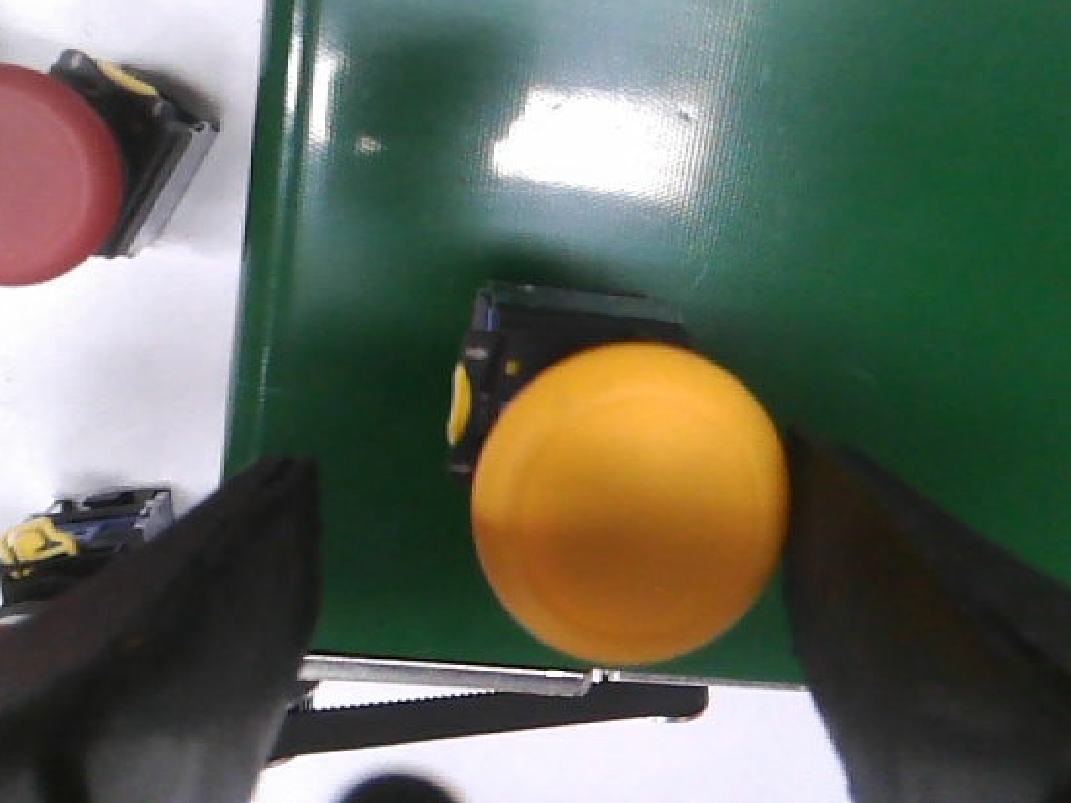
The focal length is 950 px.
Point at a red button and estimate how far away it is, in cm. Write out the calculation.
Position in the image: (22, 160)
Endpoints: (24, 69), (24, 282)
Span in the image = 282 - 69 = 213 px
True span: about 3.7 cm
Distance from the camera = focal length * true span / span in the image = 950 * 3.7 / 213 = 16.5 cm
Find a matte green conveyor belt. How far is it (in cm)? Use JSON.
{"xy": [881, 160], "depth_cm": 18.4}
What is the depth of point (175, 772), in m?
0.082
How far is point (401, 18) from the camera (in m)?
0.170
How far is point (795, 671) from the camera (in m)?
0.203
